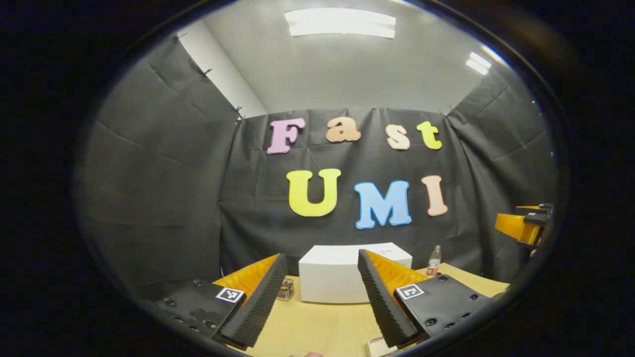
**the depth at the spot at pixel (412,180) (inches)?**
approx. 38.1 in

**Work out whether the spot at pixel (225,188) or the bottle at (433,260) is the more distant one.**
the spot at pixel (225,188)

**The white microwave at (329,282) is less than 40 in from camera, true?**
yes

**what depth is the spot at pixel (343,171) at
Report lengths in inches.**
approx. 40.9 in

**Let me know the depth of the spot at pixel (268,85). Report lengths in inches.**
approx. 84.8 in

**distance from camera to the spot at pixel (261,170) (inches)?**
approx. 43.2 in

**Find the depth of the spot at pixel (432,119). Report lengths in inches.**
approx. 44.4 in

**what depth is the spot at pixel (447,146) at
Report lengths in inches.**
approx. 40.1 in

